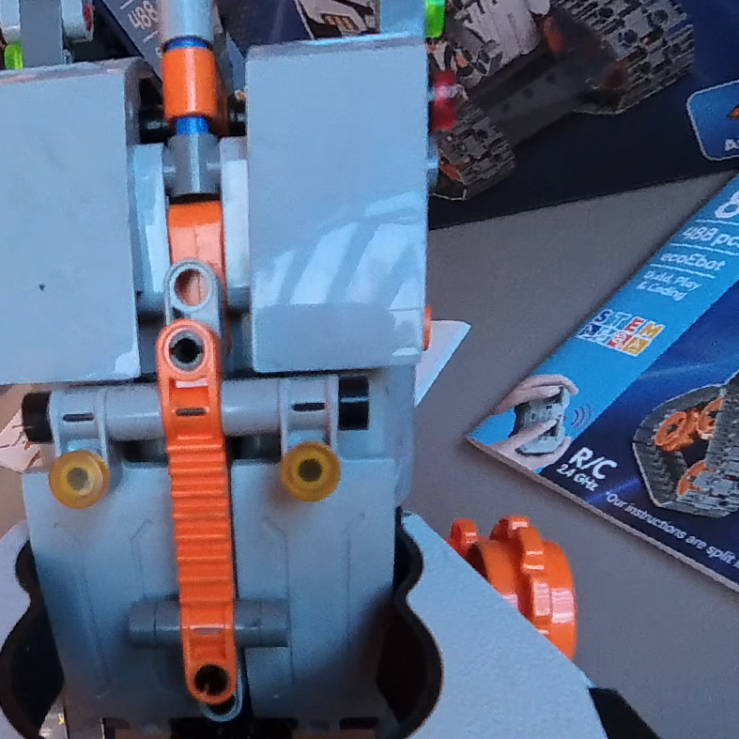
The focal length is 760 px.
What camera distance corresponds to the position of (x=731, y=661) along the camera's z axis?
0.17 metres

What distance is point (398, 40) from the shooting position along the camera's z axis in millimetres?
115

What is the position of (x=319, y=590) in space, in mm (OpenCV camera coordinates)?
(-8, 34, 111)

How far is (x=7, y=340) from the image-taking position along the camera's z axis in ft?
0.34

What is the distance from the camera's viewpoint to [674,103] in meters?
0.29

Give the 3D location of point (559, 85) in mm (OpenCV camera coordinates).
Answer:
(58, -86, 306)

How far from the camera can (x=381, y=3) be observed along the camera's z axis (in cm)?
14.0

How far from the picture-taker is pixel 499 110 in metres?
0.32

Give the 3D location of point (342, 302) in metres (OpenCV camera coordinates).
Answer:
(-0.005, -0.007, 0.108)

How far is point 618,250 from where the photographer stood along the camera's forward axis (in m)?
0.31

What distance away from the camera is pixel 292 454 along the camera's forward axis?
0.10 metres

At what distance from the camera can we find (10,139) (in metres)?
0.11
